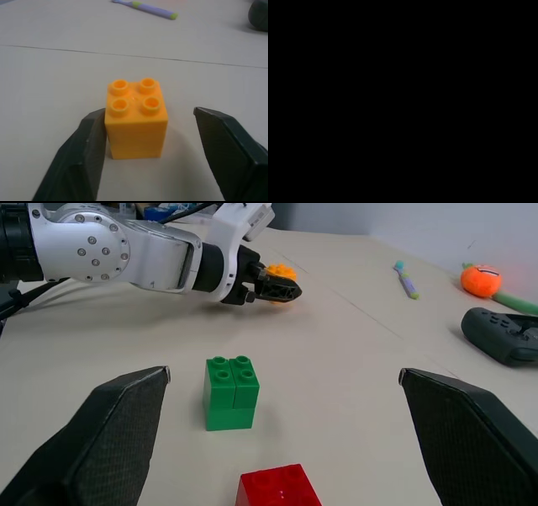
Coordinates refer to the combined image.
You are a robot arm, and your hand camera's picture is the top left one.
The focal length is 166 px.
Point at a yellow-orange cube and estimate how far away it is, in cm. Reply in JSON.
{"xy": [135, 119], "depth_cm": 8.1}
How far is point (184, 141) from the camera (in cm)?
11.1
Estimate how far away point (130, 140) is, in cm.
9.1
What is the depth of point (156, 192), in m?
0.090
